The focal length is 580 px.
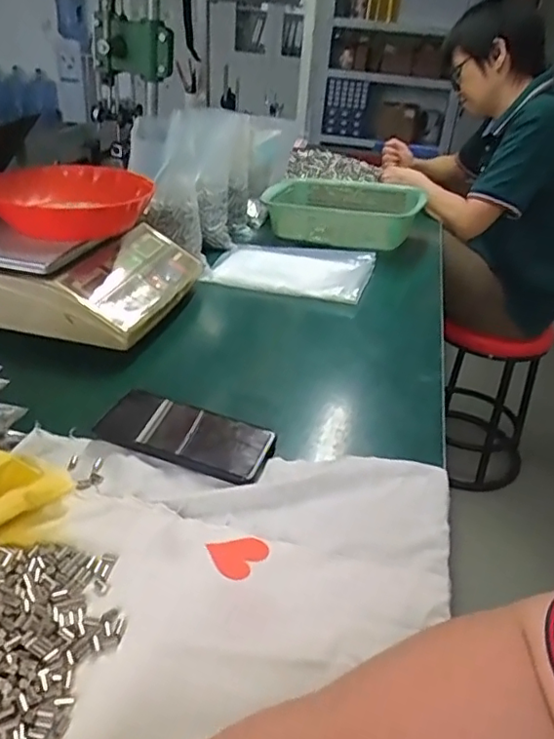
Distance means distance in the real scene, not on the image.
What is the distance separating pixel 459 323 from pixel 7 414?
115.3 centimetres

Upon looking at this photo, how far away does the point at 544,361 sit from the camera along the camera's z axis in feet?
4.939

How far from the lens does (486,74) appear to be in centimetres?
126.2

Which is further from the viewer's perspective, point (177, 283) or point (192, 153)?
point (192, 153)

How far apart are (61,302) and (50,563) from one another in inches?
13.19

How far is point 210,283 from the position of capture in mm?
903

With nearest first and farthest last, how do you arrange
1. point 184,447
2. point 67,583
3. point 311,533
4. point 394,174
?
point 67,583, point 311,533, point 184,447, point 394,174

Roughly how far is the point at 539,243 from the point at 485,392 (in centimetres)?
67.7

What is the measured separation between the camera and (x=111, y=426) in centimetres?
55.3

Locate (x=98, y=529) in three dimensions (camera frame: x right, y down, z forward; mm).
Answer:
(-139, 125, 449)

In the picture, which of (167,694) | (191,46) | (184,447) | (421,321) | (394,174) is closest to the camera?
(167,694)

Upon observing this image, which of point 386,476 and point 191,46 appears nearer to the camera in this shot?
point 386,476

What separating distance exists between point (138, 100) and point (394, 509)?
1.408 m

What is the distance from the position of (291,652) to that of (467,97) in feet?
4.494

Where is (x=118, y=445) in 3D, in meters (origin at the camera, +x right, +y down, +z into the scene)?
(-0.148, 0.070, 0.537)

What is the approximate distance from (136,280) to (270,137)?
60.2cm

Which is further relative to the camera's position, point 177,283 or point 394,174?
point 394,174

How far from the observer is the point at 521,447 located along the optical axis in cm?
162.9

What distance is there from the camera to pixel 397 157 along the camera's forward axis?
1465mm

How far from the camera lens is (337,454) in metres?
0.556

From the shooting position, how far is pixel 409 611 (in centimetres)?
40.6

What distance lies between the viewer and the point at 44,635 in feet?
1.210

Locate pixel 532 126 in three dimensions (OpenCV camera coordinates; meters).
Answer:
(0.503, -0.480, 1.138)
